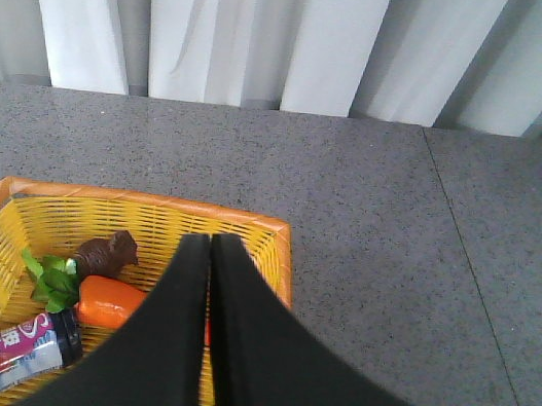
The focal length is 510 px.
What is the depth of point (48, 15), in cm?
61.0
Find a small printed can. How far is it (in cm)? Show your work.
Location: (44, 343)
Edge pixels: (18, 325), (37, 375)
Span in pixels = √((37 - 18)² + (375 - 325)²) = 53 px
Physical span ≈ 4.2 cm
Depth = focal length · physical span / span in pixels = 510 · 4.2 / 53 = 40.4 cm
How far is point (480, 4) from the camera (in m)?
0.560
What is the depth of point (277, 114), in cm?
69.9
